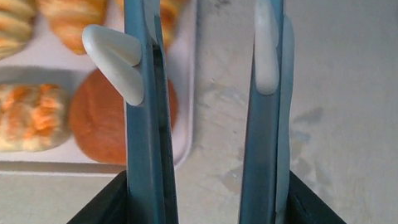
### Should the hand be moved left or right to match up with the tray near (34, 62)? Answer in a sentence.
From the hand's current position, the tray near (34, 62) is to the left.

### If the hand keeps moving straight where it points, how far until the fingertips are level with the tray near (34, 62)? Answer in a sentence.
To be level with the tray near (34, 62), the gripper must still advance 0.217 m.

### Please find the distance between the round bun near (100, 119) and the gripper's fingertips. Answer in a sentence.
Measured from the fingertips, the round bun near (100, 119) is 0.180 m away.

